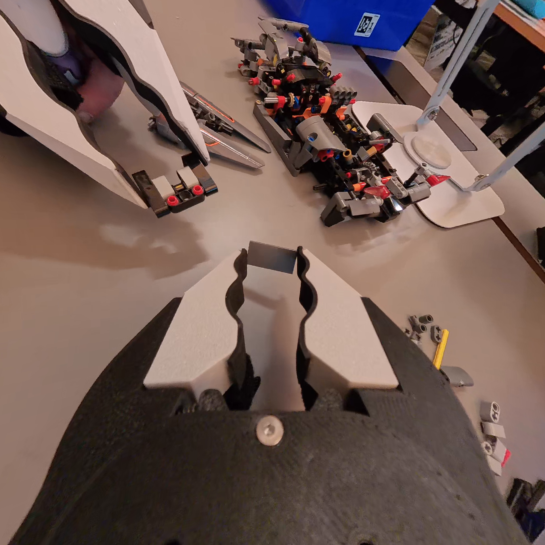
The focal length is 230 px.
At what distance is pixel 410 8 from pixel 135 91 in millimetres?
554

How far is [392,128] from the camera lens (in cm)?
23.6

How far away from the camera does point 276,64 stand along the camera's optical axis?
241 mm

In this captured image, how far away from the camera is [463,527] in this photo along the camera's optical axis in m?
0.04

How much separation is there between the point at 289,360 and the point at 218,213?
12.9 centimetres

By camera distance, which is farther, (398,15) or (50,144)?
(398,15)

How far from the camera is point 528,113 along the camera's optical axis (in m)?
1.86

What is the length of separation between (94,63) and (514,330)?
42.2 centimetres

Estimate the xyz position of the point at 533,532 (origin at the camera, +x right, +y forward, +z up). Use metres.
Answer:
(0.169, 0.148, -0.168)

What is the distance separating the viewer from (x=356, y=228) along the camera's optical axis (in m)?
0.23

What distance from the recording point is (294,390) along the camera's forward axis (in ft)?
0.49

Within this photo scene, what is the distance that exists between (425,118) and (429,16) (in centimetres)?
328.2

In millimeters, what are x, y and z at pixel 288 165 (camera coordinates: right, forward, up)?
(17, 236, 110)

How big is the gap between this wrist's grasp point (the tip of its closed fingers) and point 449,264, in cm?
20.8

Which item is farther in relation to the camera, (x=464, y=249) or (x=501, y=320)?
(x=464, y=249)

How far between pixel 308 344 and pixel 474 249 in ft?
0.99

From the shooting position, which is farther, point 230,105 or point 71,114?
point 230,105

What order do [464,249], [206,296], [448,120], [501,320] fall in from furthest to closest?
[448,120] → [464,249] → [501,320] → [206,296]

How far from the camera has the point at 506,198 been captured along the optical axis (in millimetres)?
341

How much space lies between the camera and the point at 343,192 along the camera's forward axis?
0.650 feet

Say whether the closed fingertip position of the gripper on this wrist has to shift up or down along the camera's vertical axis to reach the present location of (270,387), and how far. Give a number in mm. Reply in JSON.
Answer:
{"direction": "down", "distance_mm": 89}

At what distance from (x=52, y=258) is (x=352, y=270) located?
0.22 meters

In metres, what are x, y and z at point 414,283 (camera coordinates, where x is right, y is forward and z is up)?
(0.135, 0.218, -0.011)

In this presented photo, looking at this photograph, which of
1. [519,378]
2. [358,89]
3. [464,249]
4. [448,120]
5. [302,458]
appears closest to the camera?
[302,458]

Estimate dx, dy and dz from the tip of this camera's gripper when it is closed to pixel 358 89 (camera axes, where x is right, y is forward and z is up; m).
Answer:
(0.136, 0.209, 0.275)

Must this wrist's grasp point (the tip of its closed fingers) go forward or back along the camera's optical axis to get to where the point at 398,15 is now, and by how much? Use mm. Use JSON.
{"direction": "forward", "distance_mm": 260}

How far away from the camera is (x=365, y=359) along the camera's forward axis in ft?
0.23
